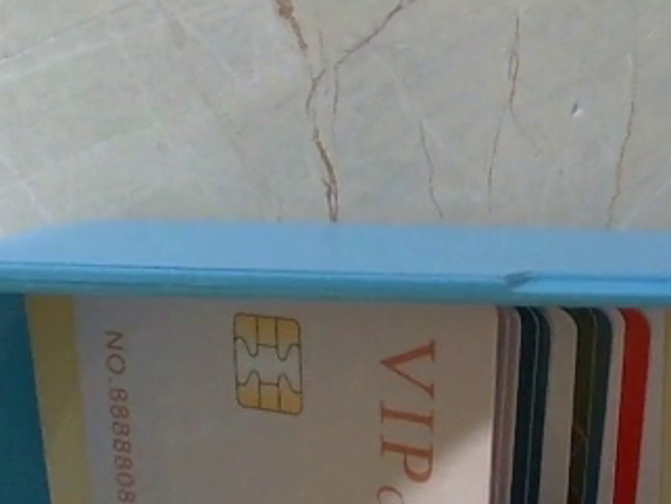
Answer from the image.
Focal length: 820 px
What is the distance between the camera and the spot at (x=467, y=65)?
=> approximately 4.4 inches
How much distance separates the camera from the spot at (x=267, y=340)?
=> approximately 3.7 inches
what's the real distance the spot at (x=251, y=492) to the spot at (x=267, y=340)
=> approximately 0.8 inches
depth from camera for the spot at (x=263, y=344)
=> approximately 3.7 inches
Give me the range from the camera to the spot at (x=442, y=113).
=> approximately 4.4 inches
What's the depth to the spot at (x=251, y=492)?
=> approximately 3.9 inches
